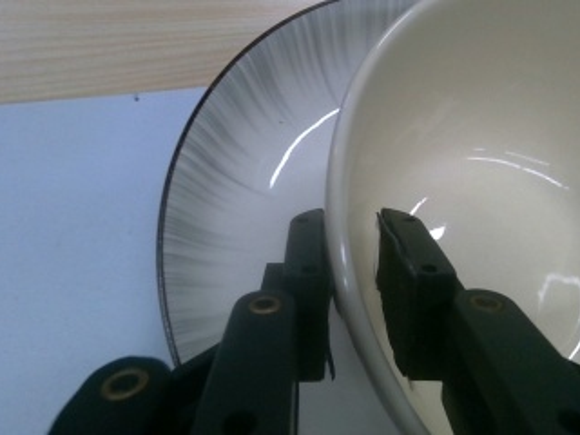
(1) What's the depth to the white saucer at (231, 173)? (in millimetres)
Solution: 122 mm.
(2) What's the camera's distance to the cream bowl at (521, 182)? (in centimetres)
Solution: 11.8 cm.
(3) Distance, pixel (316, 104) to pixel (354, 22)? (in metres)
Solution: 0.031 m.
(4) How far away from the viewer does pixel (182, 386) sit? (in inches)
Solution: 2.4 in.
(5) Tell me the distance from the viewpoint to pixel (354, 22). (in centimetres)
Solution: 13.5 cm.
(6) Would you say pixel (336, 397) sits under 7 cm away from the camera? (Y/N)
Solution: N.
